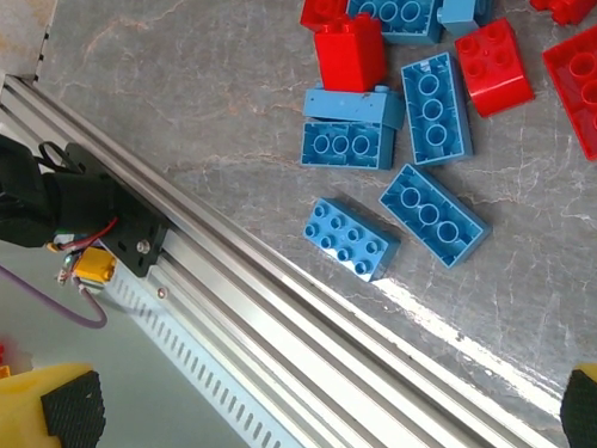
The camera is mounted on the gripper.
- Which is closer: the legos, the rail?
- the legos
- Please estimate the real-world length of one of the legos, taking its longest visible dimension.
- 67 mm
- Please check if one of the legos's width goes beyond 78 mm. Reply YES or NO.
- NO
